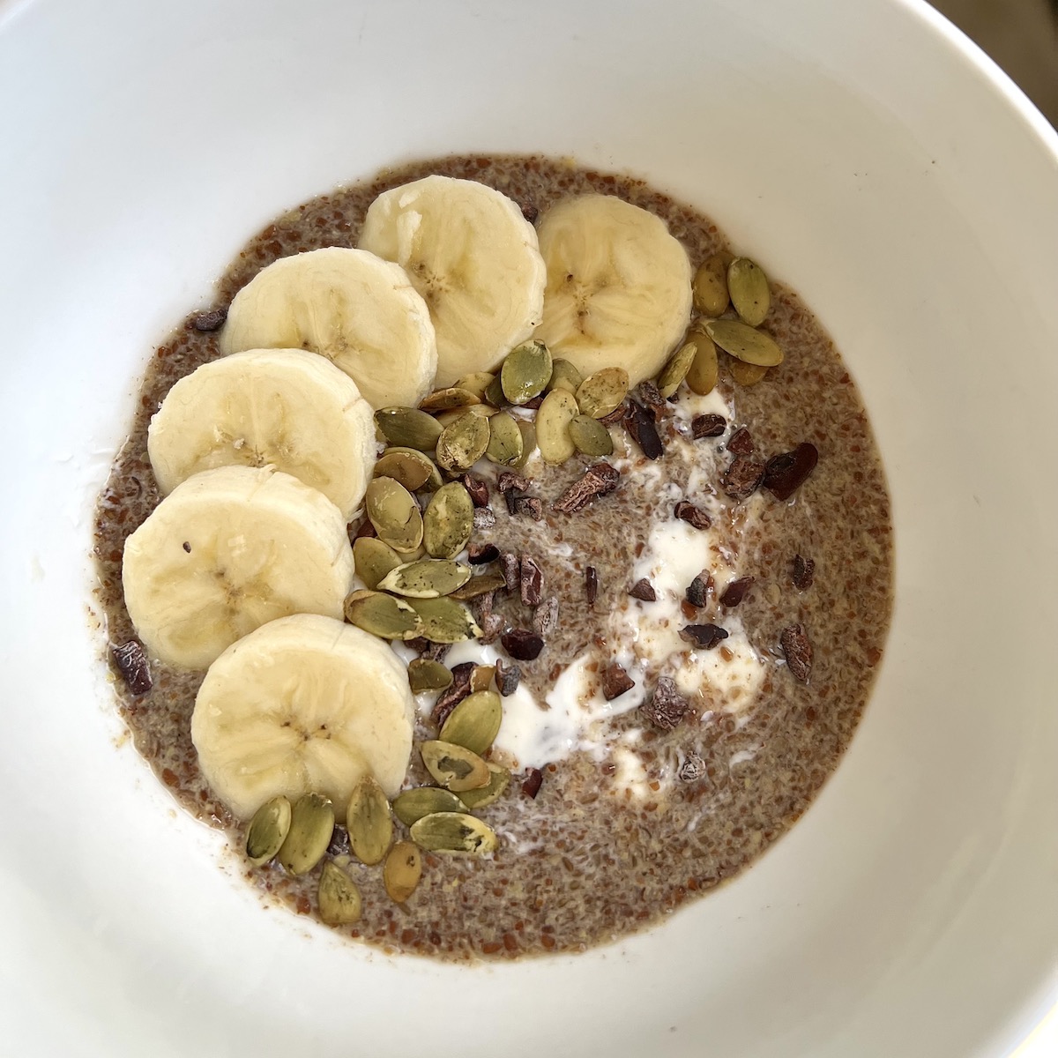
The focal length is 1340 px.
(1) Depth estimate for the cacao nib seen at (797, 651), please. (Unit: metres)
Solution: about 0.201 metres
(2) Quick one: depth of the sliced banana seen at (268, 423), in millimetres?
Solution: about 189 millimetres
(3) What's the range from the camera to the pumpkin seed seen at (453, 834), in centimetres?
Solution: about 19.2 centimetres
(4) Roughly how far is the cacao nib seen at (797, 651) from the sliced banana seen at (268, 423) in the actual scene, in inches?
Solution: about 3.3 inches
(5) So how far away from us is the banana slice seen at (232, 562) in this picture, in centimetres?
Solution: about 18.8 centimetres
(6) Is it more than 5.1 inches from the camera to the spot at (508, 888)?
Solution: yes
